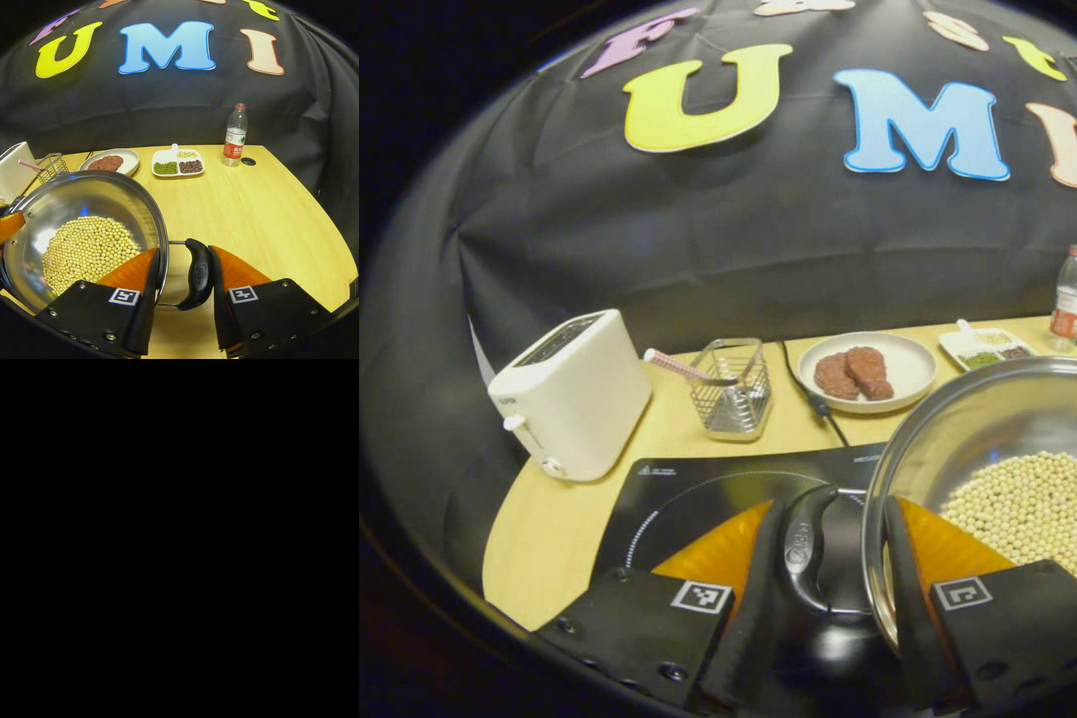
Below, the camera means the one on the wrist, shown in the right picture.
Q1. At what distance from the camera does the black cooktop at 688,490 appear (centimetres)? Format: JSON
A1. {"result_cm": 26.6}

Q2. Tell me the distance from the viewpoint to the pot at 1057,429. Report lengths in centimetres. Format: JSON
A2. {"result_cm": 13.2}

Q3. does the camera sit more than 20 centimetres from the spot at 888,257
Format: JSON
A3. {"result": true}

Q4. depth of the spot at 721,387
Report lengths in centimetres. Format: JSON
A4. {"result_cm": 36.5}

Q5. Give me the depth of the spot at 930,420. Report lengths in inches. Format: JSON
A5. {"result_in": 6.1}

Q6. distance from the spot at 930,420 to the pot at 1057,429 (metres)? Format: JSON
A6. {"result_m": 0.131}

